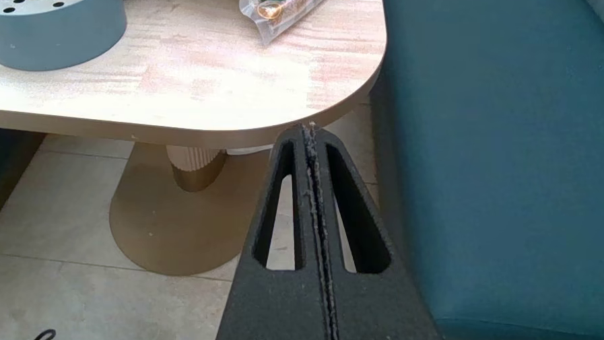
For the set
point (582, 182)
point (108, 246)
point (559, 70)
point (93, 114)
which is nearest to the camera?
point (93, 114)

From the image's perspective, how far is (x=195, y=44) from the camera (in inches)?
14.08

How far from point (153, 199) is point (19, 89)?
0.841m

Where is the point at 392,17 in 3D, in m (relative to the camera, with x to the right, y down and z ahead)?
(0.187, -0.321, 0.917)

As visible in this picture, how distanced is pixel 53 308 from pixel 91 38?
0.816 metres

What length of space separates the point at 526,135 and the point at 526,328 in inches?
12.15

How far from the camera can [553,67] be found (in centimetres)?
83.5

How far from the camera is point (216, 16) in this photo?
15.17 inches

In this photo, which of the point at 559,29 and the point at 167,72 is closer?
the point at 167,72

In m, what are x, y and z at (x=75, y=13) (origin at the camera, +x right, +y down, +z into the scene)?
(-0.170, -0.117, 0.306)

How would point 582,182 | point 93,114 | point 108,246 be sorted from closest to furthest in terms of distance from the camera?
point 93,114, point 582,182, point 108,246

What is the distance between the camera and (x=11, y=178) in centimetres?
102.6

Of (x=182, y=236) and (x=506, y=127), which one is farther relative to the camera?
(x=182, y=236)

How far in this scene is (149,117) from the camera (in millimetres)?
300

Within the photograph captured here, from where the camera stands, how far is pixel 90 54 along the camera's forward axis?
0.334 metres

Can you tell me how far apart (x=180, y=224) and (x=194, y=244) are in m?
0.068

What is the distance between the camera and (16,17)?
0.936 ft

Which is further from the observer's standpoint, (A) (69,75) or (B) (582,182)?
(B) (582,182)

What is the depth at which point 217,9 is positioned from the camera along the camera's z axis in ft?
1.290

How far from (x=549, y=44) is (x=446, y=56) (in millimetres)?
223

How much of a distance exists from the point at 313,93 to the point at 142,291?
0.808 m

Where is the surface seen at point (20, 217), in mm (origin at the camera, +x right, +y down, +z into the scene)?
(-718, 121, 1044)

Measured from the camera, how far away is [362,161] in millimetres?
1269
